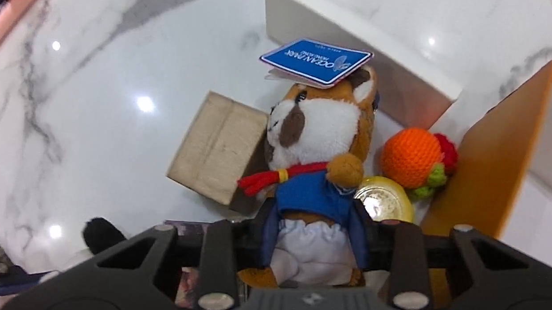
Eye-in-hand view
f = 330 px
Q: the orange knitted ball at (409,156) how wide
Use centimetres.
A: ~3 cm
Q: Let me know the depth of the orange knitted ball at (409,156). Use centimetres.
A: ~20 cm
